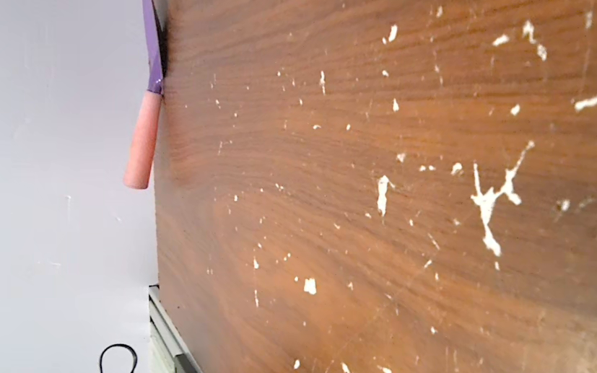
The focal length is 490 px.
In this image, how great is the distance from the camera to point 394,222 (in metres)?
0.180

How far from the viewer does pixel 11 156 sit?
2.238 feet

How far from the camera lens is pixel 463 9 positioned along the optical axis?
0.145m

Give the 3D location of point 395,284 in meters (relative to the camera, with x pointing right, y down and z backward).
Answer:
(0.038, 0.035, -0.180)

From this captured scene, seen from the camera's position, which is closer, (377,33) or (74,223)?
(377,33)

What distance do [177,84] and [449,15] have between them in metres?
0.392

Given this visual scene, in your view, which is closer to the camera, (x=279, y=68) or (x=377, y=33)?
(x=377, y=33)

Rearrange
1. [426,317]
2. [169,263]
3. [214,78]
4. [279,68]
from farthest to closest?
[169,263]
[214,78]
[279,68]
[426,317]

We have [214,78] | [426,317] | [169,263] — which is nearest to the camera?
[426,317]

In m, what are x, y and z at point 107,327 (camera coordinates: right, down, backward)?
(-0.259, 0.189, -0.741)

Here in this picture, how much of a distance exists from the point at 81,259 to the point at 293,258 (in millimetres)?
534

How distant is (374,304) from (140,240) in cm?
59.5

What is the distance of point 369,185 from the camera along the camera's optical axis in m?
0.196

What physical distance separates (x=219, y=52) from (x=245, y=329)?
0.611 ft

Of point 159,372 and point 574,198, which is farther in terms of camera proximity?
point 159,372

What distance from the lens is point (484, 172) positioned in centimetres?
13.8

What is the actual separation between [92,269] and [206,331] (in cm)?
33.7

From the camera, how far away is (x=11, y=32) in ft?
2.185

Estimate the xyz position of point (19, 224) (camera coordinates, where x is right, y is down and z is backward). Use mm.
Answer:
(-340, 49, -694)

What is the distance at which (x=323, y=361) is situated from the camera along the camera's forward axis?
0.782ft

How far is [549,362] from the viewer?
0.116m

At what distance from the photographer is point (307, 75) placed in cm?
24.4
